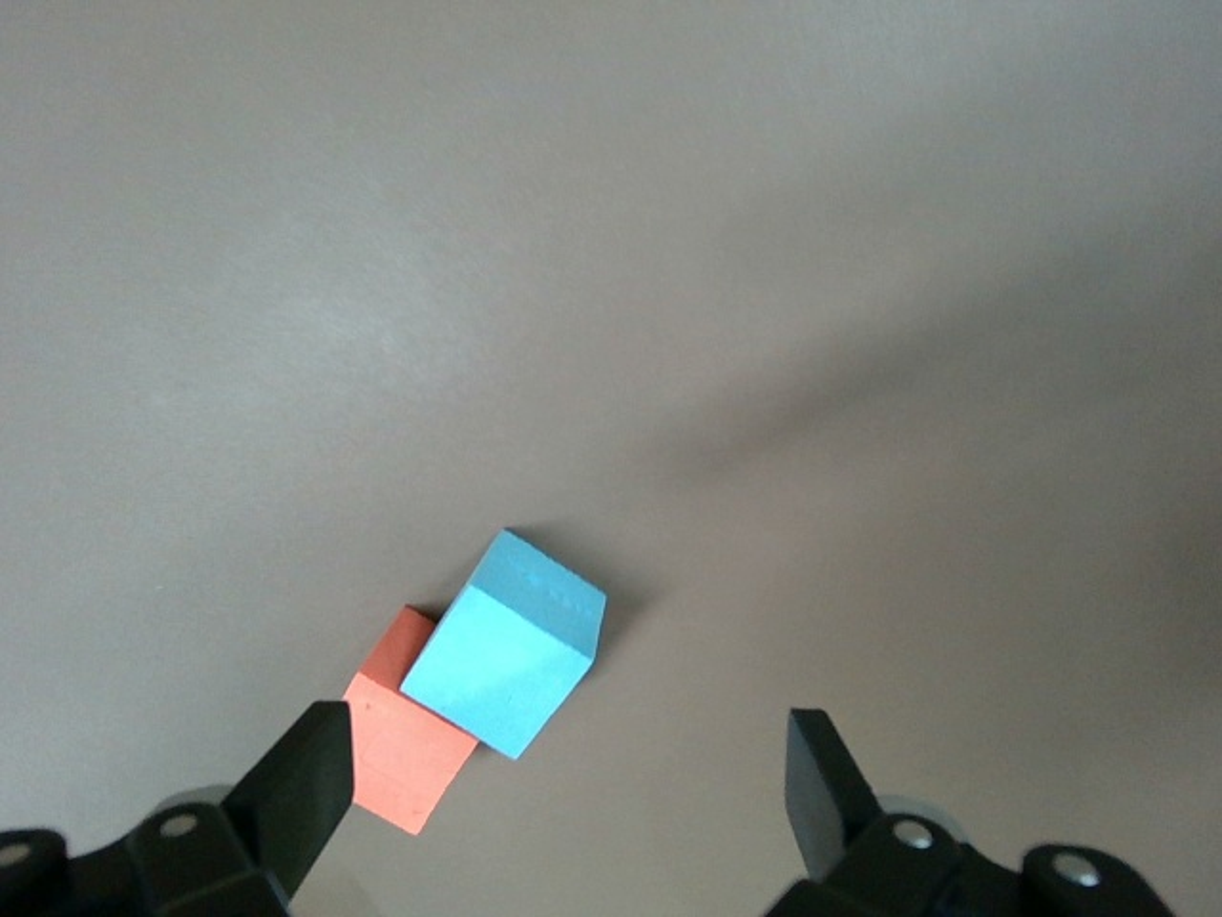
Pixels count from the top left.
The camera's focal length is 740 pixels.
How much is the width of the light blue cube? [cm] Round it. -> 6 cm
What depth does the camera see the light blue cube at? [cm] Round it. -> 30 cm
